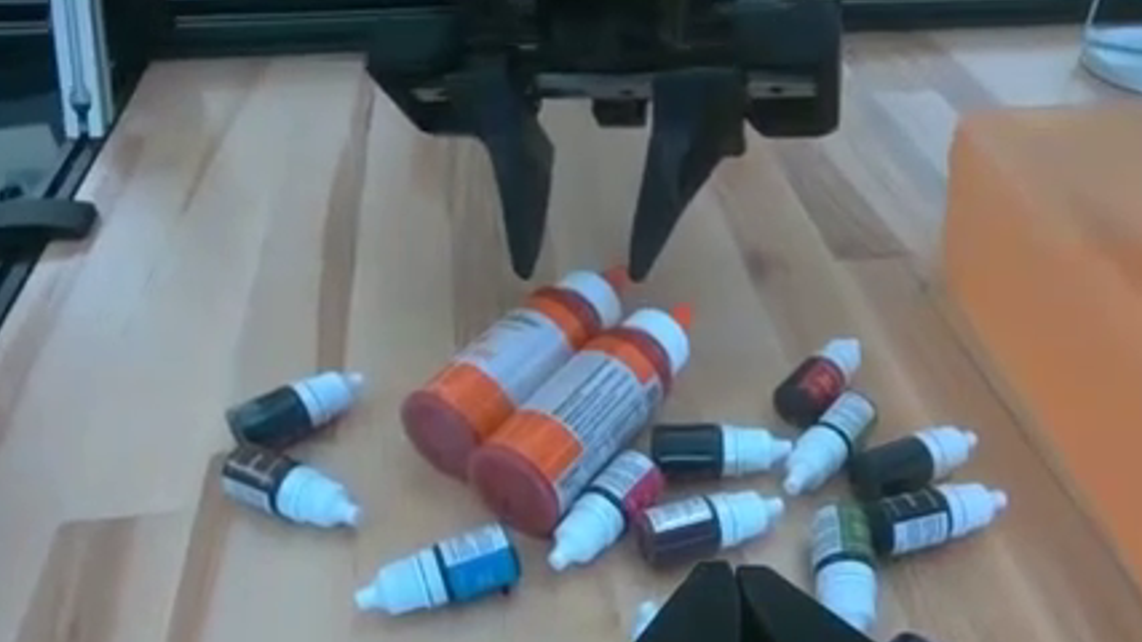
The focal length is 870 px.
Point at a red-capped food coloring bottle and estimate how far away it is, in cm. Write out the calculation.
Location: (544, 456)
Edge pixels: (556, 375), (624, 443)
Size in pixels = √((624 − 556)² + (443 − 375)²) = 96 px
Real size ≈ 3.2 cm
Depth = focal length × real size / size in pixels = 870 × 3.2 / 96 = 29.0 cm
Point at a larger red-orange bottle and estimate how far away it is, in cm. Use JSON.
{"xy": [461, 405], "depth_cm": 28.4}
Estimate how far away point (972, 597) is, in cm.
27.5
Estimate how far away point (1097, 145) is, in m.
0.39
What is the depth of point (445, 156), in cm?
47.7
